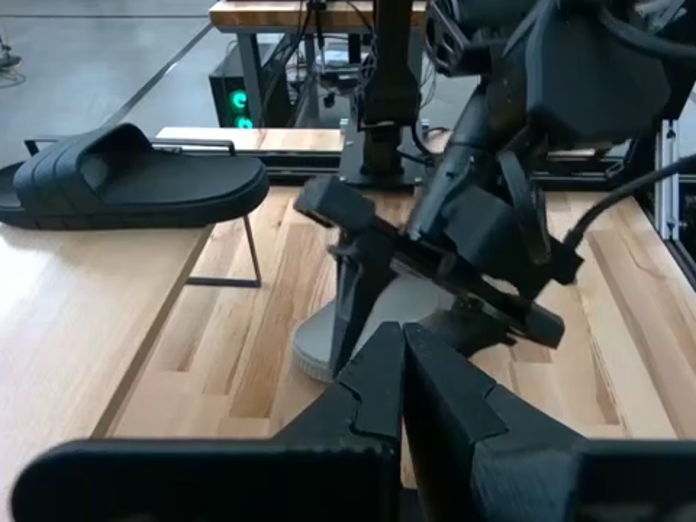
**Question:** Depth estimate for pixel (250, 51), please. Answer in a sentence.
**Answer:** From where the picture was taken, pixel (250, 51) is about 169.9 centimeters away.

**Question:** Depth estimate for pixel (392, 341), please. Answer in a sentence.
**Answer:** From where the picture was taken, pixel (392, 341) is about 9.2 centimeters away.

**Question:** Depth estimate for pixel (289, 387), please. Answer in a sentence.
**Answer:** From where the picture was taken, pixel (289, 387) is about 45.4 centimeters away.

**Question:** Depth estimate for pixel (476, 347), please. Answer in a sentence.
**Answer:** From where the picture was taken, pixel (476, 347) is about 28.9 centimeters away.

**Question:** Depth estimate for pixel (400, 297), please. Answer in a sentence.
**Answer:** From where the picture was taken, pixel (400, 297) is about 49.5 centimeters away.

